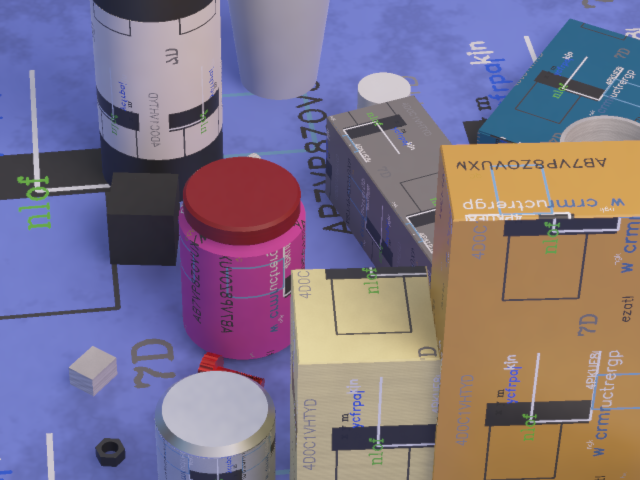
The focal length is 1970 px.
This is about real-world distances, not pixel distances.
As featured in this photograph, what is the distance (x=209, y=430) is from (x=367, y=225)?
0.316 m

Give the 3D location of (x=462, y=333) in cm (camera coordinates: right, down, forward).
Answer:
(6.9, 4.5, 95.3)

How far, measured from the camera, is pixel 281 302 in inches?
49.24

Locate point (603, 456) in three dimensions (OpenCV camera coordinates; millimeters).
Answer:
(146, 112, 1016)

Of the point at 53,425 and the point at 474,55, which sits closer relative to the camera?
the point at 53,425

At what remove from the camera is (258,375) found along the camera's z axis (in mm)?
1268

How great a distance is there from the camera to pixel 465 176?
0.931 metres

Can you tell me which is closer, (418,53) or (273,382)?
(273,382)

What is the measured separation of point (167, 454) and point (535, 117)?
1.631ft

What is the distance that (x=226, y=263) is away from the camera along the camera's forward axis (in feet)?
3.998

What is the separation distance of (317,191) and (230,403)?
1.179 ft

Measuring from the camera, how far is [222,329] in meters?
1.256

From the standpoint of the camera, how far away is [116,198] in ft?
4.370

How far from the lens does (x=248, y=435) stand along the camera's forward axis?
1060mm

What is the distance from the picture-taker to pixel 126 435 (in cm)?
122.6

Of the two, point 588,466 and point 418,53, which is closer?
point 588,466

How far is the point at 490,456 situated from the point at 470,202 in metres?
0.161
